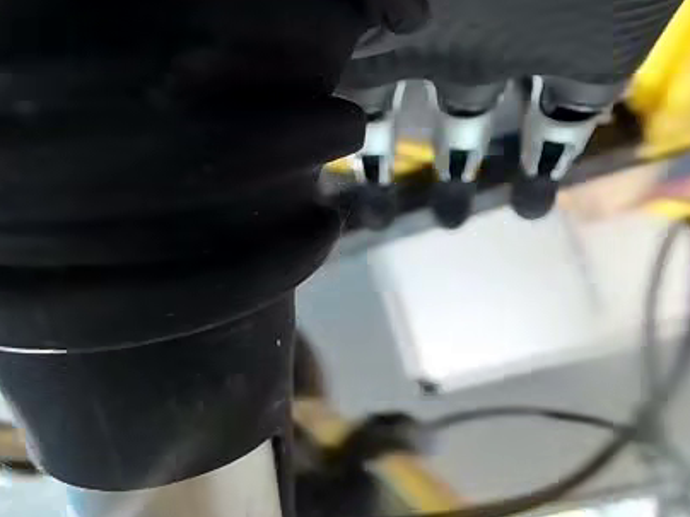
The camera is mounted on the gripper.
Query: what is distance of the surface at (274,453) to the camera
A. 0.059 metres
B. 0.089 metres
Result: B. 0.089 metres
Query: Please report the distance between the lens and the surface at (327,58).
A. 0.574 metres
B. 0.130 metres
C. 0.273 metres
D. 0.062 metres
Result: D. 0.062 metres
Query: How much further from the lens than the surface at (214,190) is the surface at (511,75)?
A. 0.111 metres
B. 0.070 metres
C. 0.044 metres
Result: C. 0.044 metres
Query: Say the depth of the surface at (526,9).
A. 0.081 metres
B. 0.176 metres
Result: A. 0.081 metres
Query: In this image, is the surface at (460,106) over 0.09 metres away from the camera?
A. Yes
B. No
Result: A. Yes
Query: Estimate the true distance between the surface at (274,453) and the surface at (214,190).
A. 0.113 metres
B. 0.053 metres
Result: B. 0.053 metres
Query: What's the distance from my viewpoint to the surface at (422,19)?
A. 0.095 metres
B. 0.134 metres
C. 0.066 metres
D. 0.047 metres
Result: C. 0.066 metres
